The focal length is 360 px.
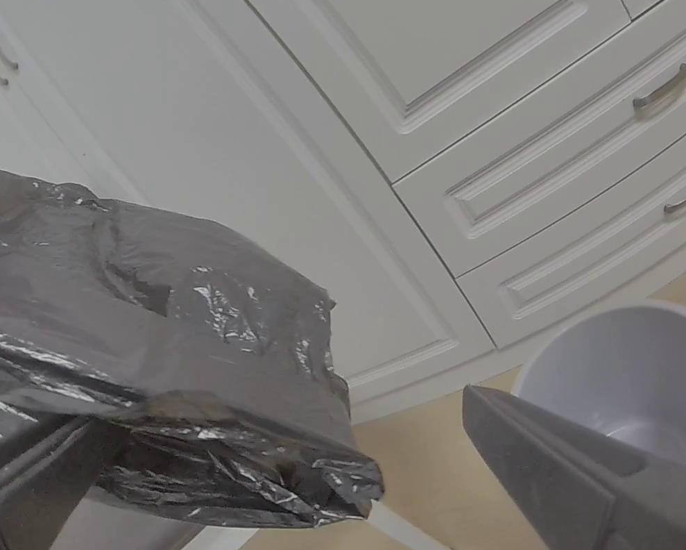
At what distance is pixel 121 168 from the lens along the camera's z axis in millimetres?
496

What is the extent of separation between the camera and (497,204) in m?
0.486

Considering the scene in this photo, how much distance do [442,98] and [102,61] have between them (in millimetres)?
492

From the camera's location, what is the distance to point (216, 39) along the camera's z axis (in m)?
0.382

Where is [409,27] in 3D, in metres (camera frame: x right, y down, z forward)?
(0.088, -0.288, 0.366)

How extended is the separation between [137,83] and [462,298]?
600 mm

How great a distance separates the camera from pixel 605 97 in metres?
0.386

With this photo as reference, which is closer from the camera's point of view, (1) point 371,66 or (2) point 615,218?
(1) point 371,66

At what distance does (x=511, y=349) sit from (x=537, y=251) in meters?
0.206

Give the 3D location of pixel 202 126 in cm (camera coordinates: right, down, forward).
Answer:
(-19.4, -20.6, 45.0)

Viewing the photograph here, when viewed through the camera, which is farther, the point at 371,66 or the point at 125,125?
the point at 125,125

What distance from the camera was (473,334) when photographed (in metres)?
0.621

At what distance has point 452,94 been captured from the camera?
40.9 centimetres

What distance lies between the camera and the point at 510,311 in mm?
587

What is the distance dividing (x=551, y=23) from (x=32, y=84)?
2.601ft

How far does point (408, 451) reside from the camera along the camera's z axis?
68.4cm

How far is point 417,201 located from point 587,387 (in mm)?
336

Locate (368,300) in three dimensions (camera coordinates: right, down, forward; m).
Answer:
(0.043, 0.042, 0.596)

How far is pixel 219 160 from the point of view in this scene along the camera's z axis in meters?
0.478

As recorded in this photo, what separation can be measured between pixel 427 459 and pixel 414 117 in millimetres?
583

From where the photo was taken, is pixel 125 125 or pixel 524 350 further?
pixel 524 350
